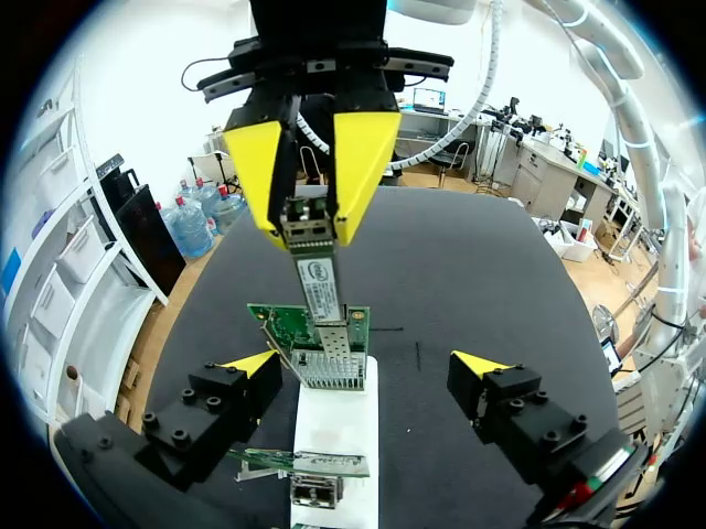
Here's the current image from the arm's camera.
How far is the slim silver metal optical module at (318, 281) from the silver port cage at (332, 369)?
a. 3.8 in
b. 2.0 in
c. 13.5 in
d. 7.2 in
a. 3.8 in
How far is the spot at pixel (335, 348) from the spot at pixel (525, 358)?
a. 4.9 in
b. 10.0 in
b. 10.0 in
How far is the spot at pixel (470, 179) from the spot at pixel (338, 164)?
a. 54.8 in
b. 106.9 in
b. 106.9 in
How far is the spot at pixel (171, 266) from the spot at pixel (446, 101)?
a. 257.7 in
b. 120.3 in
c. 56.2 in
b. 120.3 in
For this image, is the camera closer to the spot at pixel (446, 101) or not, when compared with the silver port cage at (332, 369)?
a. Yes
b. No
b. No
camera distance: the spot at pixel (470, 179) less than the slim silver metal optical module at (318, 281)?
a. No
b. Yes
a. No
